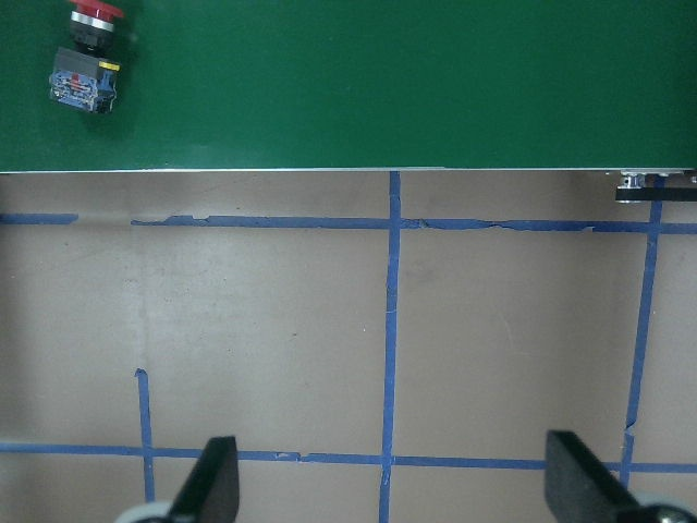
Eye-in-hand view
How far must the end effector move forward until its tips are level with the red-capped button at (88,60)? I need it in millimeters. 229 mm
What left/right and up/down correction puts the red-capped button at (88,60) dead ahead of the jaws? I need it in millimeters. Left: 204 mm, up: 180 mm
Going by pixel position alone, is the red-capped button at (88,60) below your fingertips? No
